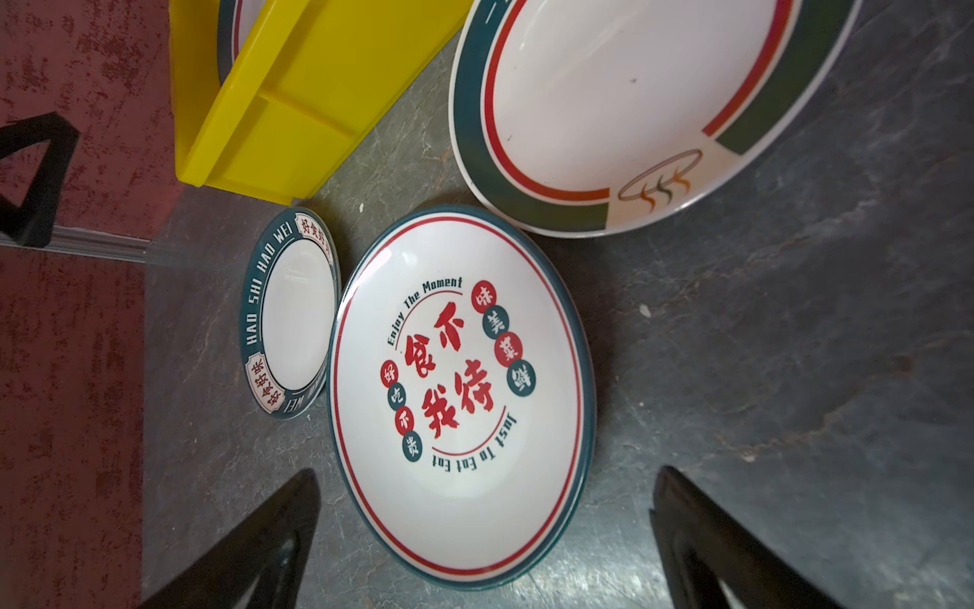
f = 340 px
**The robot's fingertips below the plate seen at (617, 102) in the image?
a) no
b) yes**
b) yes

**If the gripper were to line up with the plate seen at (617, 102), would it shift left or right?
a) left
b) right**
b) right

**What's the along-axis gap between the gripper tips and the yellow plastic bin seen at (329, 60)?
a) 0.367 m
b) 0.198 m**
b) 0.198 m

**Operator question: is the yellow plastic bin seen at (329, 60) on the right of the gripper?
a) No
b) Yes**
a) No

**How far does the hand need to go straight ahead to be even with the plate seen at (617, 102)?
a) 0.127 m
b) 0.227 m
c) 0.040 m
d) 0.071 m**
a) 0.127 m

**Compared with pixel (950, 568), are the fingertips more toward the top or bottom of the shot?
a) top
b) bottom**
a) top

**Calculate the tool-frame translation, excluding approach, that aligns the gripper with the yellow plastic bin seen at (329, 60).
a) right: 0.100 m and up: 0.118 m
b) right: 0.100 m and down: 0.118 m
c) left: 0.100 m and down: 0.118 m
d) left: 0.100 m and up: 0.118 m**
d) left: 0.100 m and up: 0.118 m

